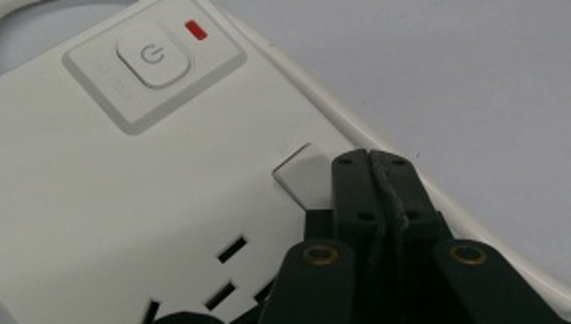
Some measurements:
Depth reading at pixel (471,316)? I need it in mm. Tell me briefly.

Pixel (471,316) sits about 56 mm away.

Estimate how far from the lens pixel (91,206) is. I need it in mm. Tell me briefly.

Pixel (91,206) sits about 107 mm away.

Any idea how far pixel (175,57) is from pixel (471,316)? I need it in mm. Tell me briefly.

Estimated: 97 mm.

I want to know how far pixel (236,270) is from pixel (393,17). I need it in mm. Tell me briefly.

~119 mm

Can you tell how far pixel (393,17) is from the camera? I need it in mm. Tell me briefly.

Close to 170 mm.

Can you tell how far pixel (541,13) is from the camera? I need it in mm. Tell me briefly.

Around 180 mm.

